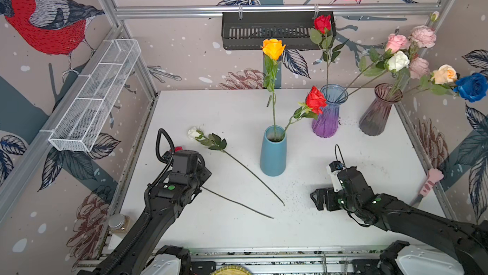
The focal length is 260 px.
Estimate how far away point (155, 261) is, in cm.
60.7
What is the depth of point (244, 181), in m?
0.949
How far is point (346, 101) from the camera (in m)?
0.918
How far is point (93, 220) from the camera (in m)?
0.849
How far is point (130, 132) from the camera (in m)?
1.157
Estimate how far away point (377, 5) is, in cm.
97.2
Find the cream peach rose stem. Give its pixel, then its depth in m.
(440, 81), 0.691 m
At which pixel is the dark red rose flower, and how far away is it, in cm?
(321, 34), 86.9 cm
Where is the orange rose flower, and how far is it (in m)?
(272, 48), 0.733 m
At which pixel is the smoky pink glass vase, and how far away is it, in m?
(373, 119), 1.014 m
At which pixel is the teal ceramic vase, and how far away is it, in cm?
(273, 163), 94.4 cm
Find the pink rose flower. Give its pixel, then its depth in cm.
(395, 43), 77.5 cm
